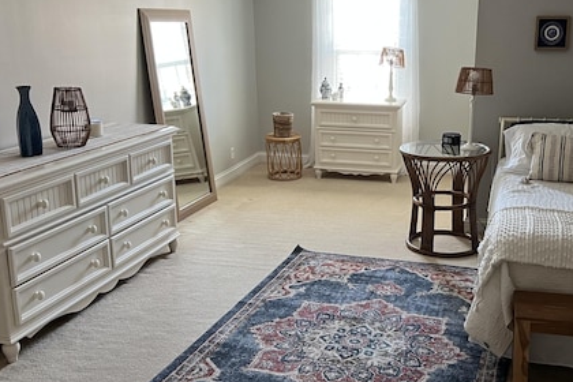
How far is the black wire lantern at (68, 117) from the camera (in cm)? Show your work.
Endpoints: (70, 86), (70, 148)
Actual size: about 32.6 cm
Apparent size = 148 - 86 = 62 px
Focal length: about 680 px
Distance from the camera = focal length * actual size / apparent size = 680 * 32.6 / 62 = 357.5 cm
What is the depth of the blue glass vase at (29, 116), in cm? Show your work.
Endpoints: (23, 84), (32, 157)
Actual size: about 35.8 cm
Apparent size = sqrt((32 - 23)^2 + (157 - 84)^2) = 74 px
Distance from the camera = focal length * actual size / apparent size = 680 * 35.8 / 74 = 329.0 cm
